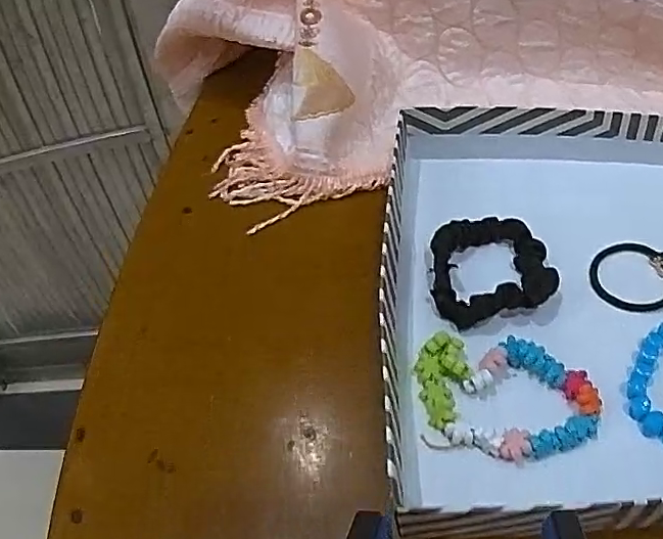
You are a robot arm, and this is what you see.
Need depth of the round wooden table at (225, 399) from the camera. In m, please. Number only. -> 0.279
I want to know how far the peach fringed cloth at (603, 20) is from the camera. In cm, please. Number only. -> 36.2
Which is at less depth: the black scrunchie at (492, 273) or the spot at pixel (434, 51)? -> black scrunchie at (492, 273)
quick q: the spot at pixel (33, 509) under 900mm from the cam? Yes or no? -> No
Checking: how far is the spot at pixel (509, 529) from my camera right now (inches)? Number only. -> 7.8
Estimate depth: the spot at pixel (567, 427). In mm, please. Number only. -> 226
